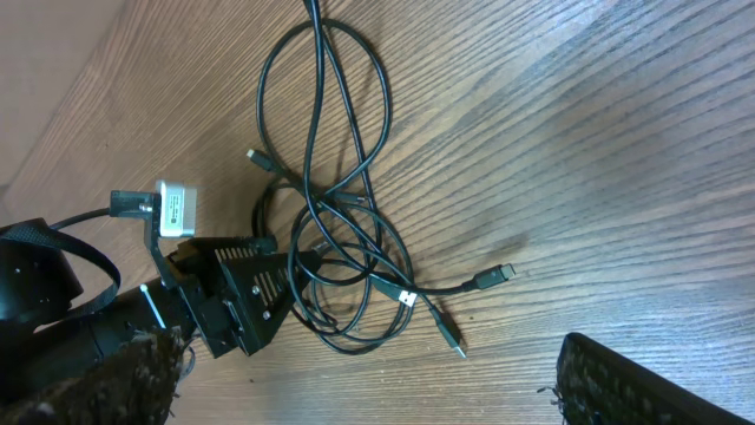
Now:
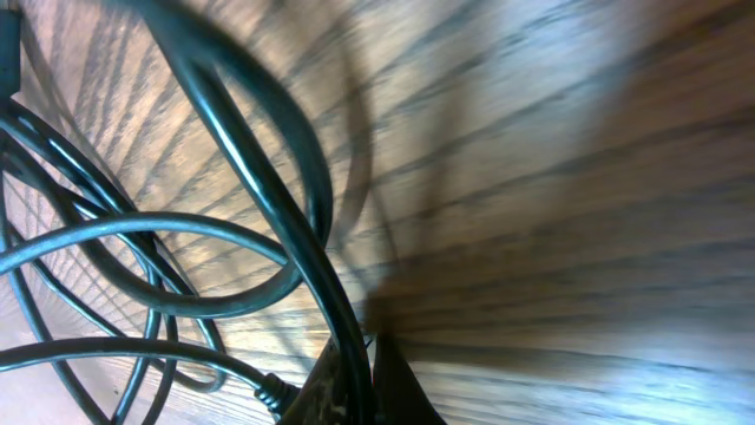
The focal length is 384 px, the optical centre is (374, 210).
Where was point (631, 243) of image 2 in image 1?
[628, 189]
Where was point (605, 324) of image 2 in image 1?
[624, 215]
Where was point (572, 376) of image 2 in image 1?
[616, 236]
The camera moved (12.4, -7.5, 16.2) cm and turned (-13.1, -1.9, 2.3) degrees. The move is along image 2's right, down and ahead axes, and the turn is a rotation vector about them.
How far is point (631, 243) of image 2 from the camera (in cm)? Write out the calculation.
Match in image 1: (628, 189)
Lens distortion: small
Without the rotation = (628, 189) rotated by (13.1, 1.9, -2.3) degrees = (656, 85)
Parallax in y = 85 - 243 = -158 px
Pixels from centre = 85 - 210 = -125 px
Depth = (focal length * move down - pixels from centre * move ahead) / parallax = (384 * (-7.5) - (-125) * 16.2) / (-158) = (-2880 - (-2025)) / (-158) = -855 / (-158) = 5.4 cm
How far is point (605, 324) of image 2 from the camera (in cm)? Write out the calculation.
Match in image 1: (624, 215)
Lens distortion: small
Without the rotation = (624, 215) rotated by (13.1, 1.9, -2.3) degrees = (648, 114)
Parallax in y = 114 - 324 = -210 px
Pixels from centre = 114 - 210 = -96 px
Depth = (focal length * move down - pixels from centre * move ahead) / parallax = (384 * (-7.5) - (-96) * 16.2) / (-210) = (-2880 - (-1555.2)) / (-210) = -1324.8 / (-210) = 6.3 cm
